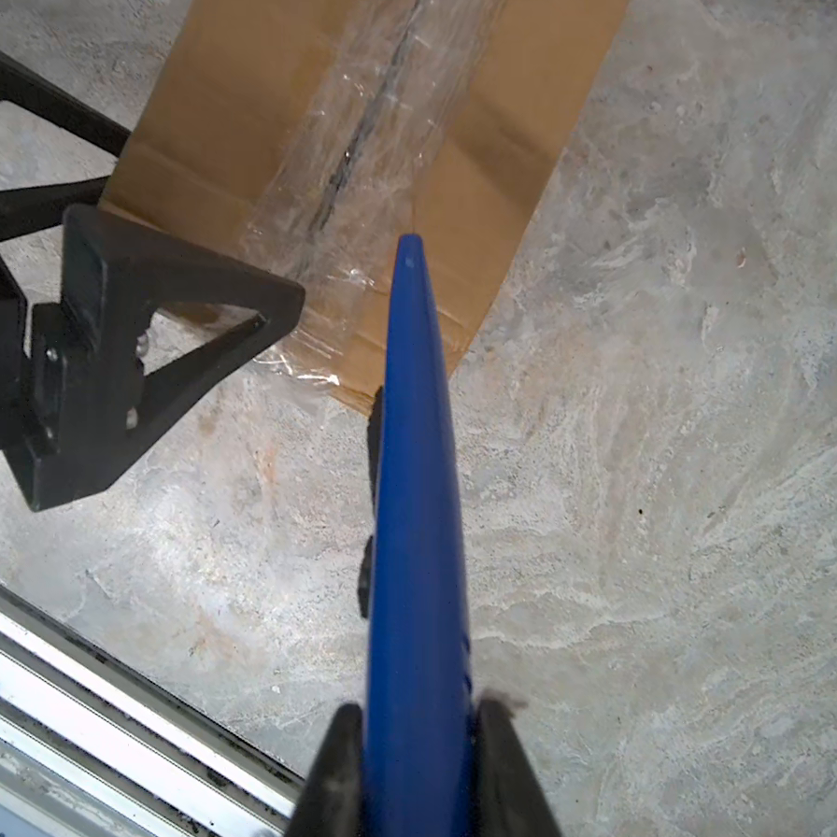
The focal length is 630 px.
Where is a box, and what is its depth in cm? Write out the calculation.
Location: (387, 54)
Edges: (191, 5), (551, 170)
Size in the image = sqrt((551 - 191)^2 + (170 - 5)^2) = 396 px
True size ≈ 12.9 cm
Distance = focal length * true size / size in the image = 630 * 12.9 / 396 = 20.5 cm
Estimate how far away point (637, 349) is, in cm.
39.1
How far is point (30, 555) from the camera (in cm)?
36.0
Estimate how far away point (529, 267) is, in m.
0.381
